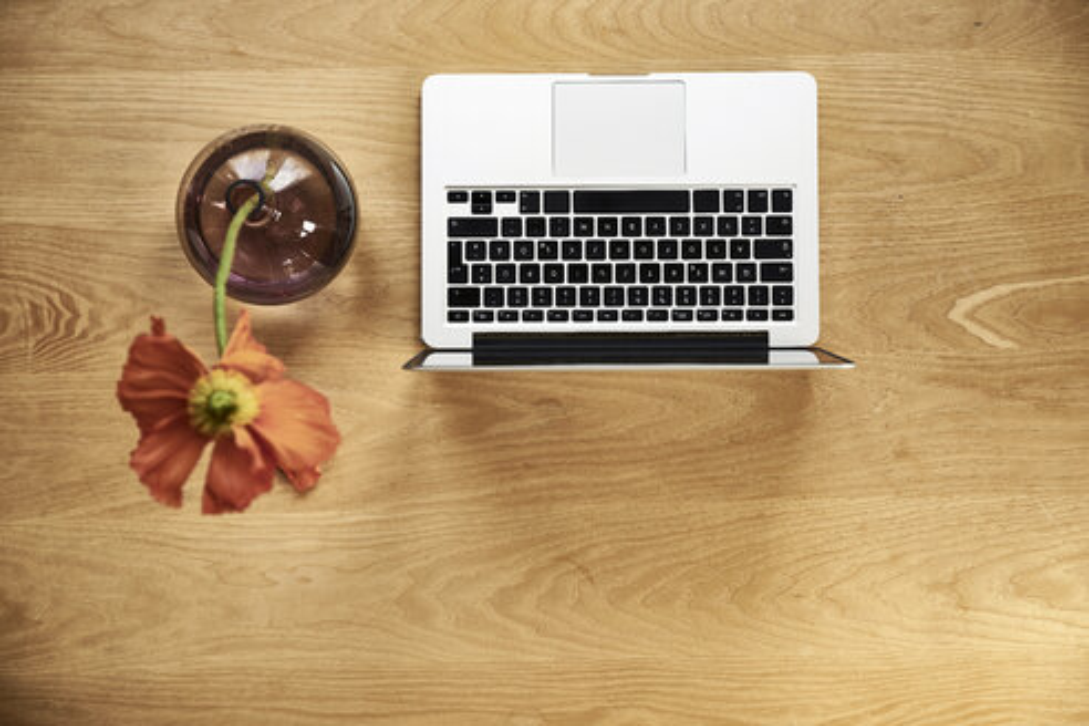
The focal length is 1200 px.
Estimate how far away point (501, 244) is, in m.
0.923
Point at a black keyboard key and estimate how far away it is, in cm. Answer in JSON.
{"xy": [631, 202], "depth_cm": 92.6}
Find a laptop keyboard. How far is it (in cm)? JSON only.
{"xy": [620, 257], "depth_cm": 92.5}
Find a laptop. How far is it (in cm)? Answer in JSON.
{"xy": [618, 220], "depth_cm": 92.6}
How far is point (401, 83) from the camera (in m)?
0.951
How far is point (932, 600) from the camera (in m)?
0.952
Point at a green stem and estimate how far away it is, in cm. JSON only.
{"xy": [226, 271], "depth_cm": 76.3}
